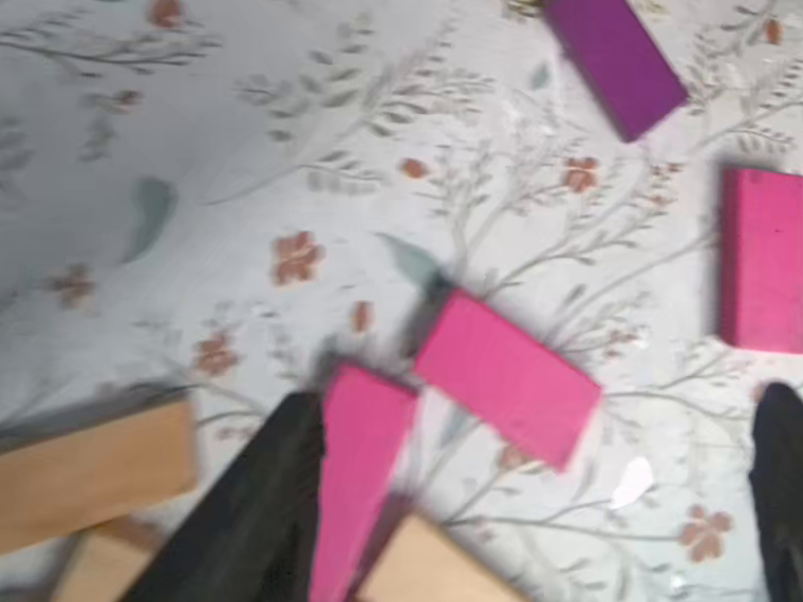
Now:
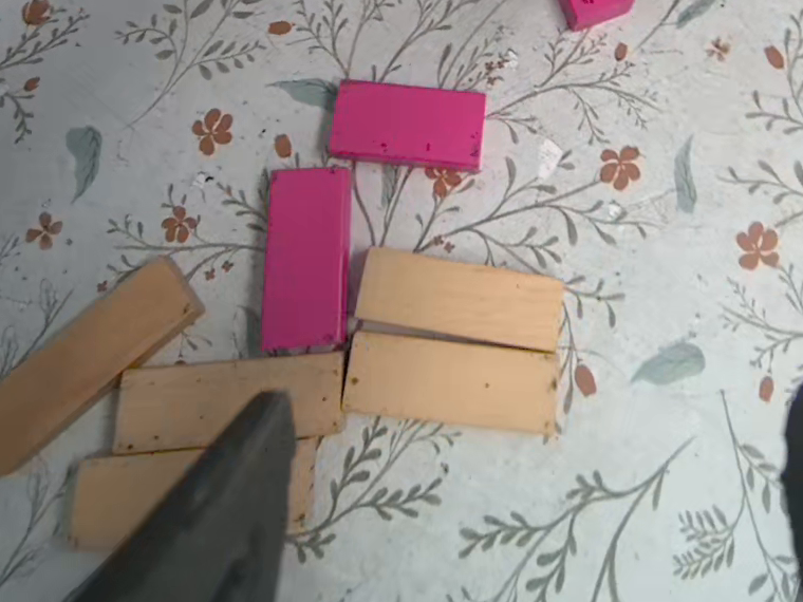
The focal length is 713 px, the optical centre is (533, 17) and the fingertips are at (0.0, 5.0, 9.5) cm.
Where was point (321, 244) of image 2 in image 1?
[360, 478]
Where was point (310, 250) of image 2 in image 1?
[345, 481]
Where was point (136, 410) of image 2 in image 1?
[87, 586]
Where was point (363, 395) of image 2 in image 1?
out of view
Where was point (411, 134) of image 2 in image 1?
[508, 401]
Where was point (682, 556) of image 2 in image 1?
out of view
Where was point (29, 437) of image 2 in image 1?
out of view
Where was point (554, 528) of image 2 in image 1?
out of view
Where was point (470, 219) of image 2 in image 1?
[523, 512]
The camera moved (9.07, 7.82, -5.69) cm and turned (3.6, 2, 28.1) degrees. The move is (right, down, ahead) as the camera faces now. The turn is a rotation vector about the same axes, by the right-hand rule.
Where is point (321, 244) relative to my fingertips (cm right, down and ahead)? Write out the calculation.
In image 1: (360, 478)
Lens distortion: small
With the camera's turn undone = (360, 478) rotated by (-3.6, -2, -28.1) degrees = (587, 580)
Shift in y = 580 − 244 = 336 px
Pixels from centre = 580 − 17 = 563 px
Depth = (focal length × move down − pixels from centre × move ahead) / shift = (713 × 7.82 − 563 × (-5.69)) / 336 = (5575.66 − (-3203.47)) / 336 = 8779.13 / 336 = 26.1 cm
Right of the camera ≈ -7.8 cm
Down from the camera ≈ 7.8 cm
From the fingertips = (right, down, depth) − fingertips = (-7.8, 7.8, 26.1) − (0.0, 5.0, 9.5) = (-7.8, 2.8, 16.6) cm
Between the fingers? no
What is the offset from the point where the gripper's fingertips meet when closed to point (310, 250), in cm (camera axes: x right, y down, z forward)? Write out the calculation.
In image 1: (345, 481)
Lens distortion: small
With the camera's turn undone = (345, 481) rotated by (-3.6, -2, -28.1) degrees = (575, 591)
Shift in y = 591 − 250 = 341 px
Pixels from centre = 591 − 17 = 574 px
Depth = (focal length × move down − pixels from centre × move ahead) / shift = (713 × 7.82 − 574 × (-5.69)) / 341 = (5575.66 − (-3266.06)) / 341 = 8841.72 / 341 = 25.9 cm
Right of the camera ≈ -8.2 cm
Down from the camera ≈ 8.0 cm
From the fingertips = (right, down, depth) − fingertips = (-8.2, 8.0, 25.9) − (0.0, 5.0, 9.5) = (-8.2, 3.0, 16.4) cm
Between the fingers? no
